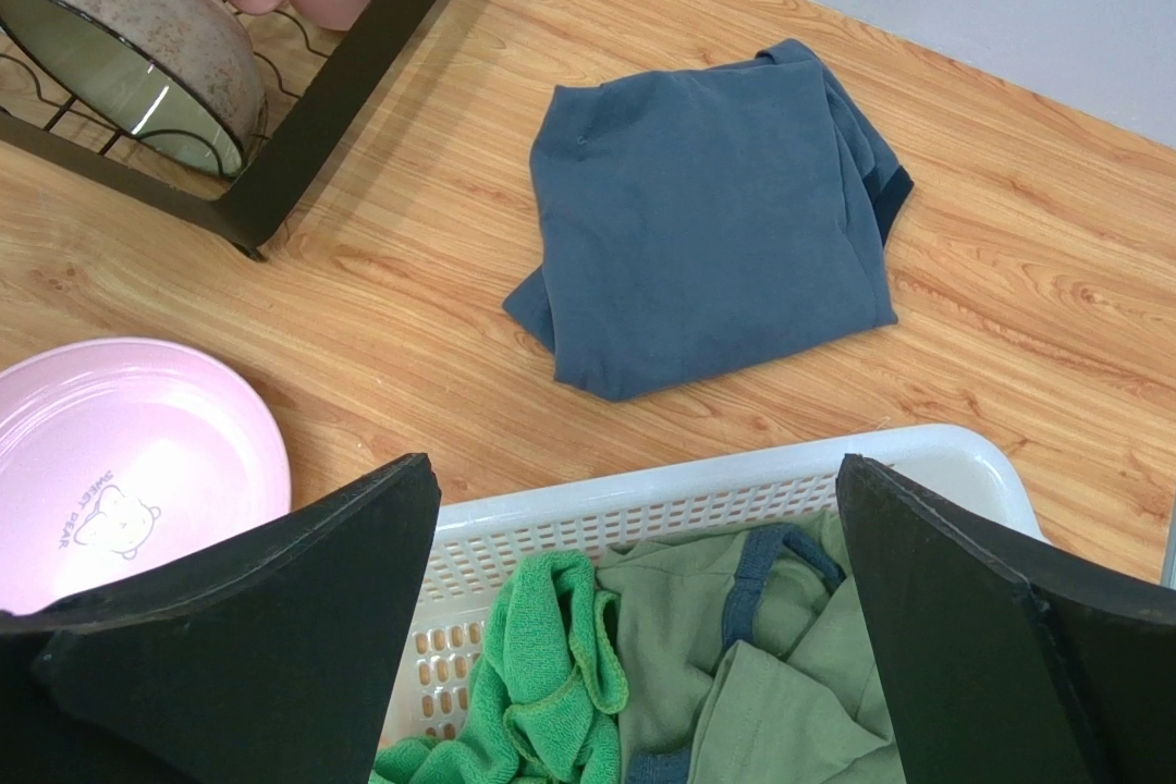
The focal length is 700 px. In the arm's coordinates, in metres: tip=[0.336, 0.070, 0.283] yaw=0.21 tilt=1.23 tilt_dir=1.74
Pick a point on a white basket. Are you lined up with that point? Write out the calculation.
White basket: pixel (589, 515)
Where the gripper would land if lowered straight down: (597, 570)
Error right in the image ≈ -0.005 m
Error up in the image ≈ 0.019 m
Image right, in the arm's axes = (cos(yaw), sin(yaw)) = (cos(0.21), sin(0.21)) = (0.978, 0.208)
Image up, in the arm's axes = (-sin(yaw), cos(yaw)) = (-0.208, 0.978)
Move = error right × image right + error up × image up = -0.005 × (0.978, 0.208) + 0.019 × (-0.208, 0.978) = (-0.009, 0.018) m
Goal = tip + move = (0.336, 0.070) + (-0.009, 0.018) = (0.327, 0.088) m
Length of the move = √((-0.009)² + 0.018²) = 0.02012 m
Lined up (within 0.02 m)? 0.02012 ≥ 0.02, so no
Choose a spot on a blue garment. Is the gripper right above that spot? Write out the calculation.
Blue garment: pixel (724, 183)
Where the gripper would land if lowered straight down: (597, 570)
Error right in the image ≈ 0.075 m
Error up in the image ≈ 0.239 m
Image right, in the arm's axes = (cos(yaw), sin(yaw)) = (cos(0.21), sin(0.21)) = (0.978, 0.208)
Image up, in the arm's axes = (-sin(yaw), cos(yaw)) = (-0.208, 0.978)
Move = error right × image right + error up × image up = 0.075 × (0.978, 0.208) + 0.239 × (-0.208, 0.978) = (0.024, 0.249) m
Goal = tip + move = (0.336, 0.070) + (0.024, 0.249) = (0.360, 0.319) m
Length of the move = √(0.024² + 0.249²) = 0.250 m
Lined up (within 0.02 m)? 0.250 ≥ 0.02, so no
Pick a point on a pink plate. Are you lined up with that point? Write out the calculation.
Pink plate: pixel (120, 455)
Where the gripper would land if lowered straight down: (597, 570)
Error right in the image ≈ -0.265 m
Error up in the image ≈ 0.063 m
Image right, in the arm's axes = (cos(yaw), sin(yaw)) = (cos(0.21), sin(0.21)) = (0.978, 0.208)
Image up, in the arm's axes = (-sin(yaw), cos(yaw)) = (-0.208, 0.978)
Move = error right × image right + error up × image up = -0.265 × (0.978, 0.208) + 0.063 × (-0.208, 0.978) = (-0.272, 0.006) m
Goal = tip + move = (0.336, 0.070) + (-0.272, 0.006) = (0.064, 0.076) m
Length of the move = √((-0.272)² + 0.006²) = 0.272 m
Lined up (within 0.02 m)? 0.272 ≥ 0.02, so no
